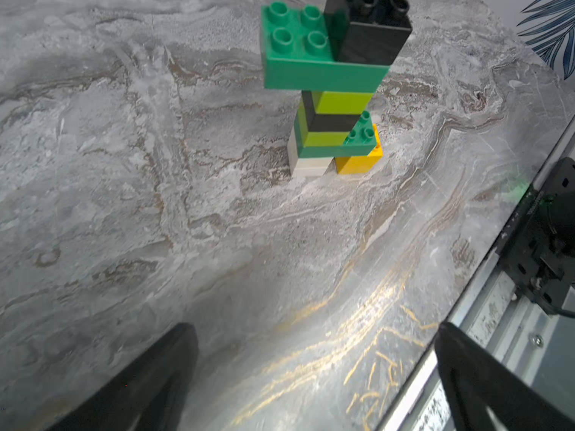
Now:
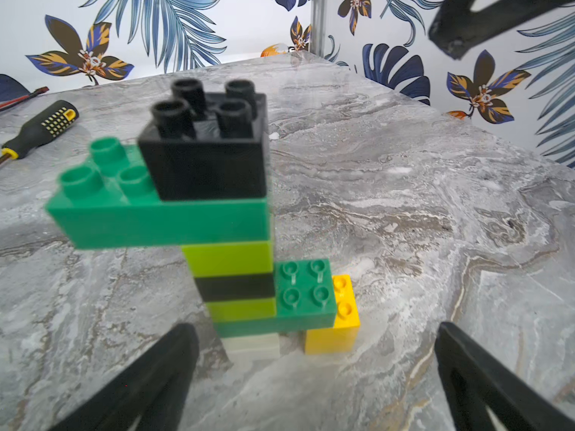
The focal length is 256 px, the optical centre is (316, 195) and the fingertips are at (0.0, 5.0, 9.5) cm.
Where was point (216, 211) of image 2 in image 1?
[357, 74]
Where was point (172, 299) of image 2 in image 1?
[235, 135]
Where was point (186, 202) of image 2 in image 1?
[347, 64]
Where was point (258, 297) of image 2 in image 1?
[340, 131]
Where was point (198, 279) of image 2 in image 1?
[314, 117]
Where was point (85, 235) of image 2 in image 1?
[279, 79]
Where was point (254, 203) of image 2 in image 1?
[382, 71]
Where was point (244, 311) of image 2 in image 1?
[325, 141]
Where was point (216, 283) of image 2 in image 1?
[324, 119]
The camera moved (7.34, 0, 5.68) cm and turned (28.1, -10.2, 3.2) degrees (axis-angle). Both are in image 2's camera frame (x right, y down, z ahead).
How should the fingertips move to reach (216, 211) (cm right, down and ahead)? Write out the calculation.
Match in image 1: (357, 74)
Lens distortion: small
Corrected for the turn = (357, 74) rotated by (-28.1, 10.2, -3.2) degrees = (397, 203)
Disparity in x = 397 − 216 = 181 px
Pixels from centre = 397 − 316 = 81 px
Depth = (focal length × move right − pixels from centre × move ahead) / disparity = (256 × 7.34 − 81 × 5.68) / 181 = (1879.04 − 460.08) / 181 = 1418.96 / 181 = 7.8 cm
Right of the camera = (x − centre x) × depth / focal length = (216 − 316) × 7.8 / 256 = -3.0 cm
Down from the camera = (y − centre y) × depth / focal length = (211 − 195) × 7.8 / 256 = 0.5 cm
From the fingertips = (right, down, depth) − fingertips = (-3.0, 0.5, 7.8) − (0.0, 5.0, 9.5) = (-3.0, -4.5, -1.7) cm
Between the fingers? no
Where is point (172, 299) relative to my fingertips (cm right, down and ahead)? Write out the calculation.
Match in image 1: (235, 135)
Lens distortion: small
Corrected for the turn = (235, 135) rotated by (-28.1, 10.2, -3.2) degrees = (284, 267)
Disparity in x = 284 − 172 = 112 px
Pixels from centre = 284 − 316 = -32 px
Depth = (focal length × move right − pixels from centre × move ahead) / disparity = (256 × 7.34 − (-32) × 5.68) / 112 = (1879.04 − (-181.76)) / 112 = 2060.8 / 112 = 18.4 cm
Right of the camera ≈ -10.4 cm
Down from the camera ≈ 7.0 cm
From the fingertips = (right, down, depth) − fingertips = (-10.4, 7.0, 18.4) − (0.0, 5.0, 9.5) = (-10.4, 2.0, 8.9) cm
Between the fingers? no
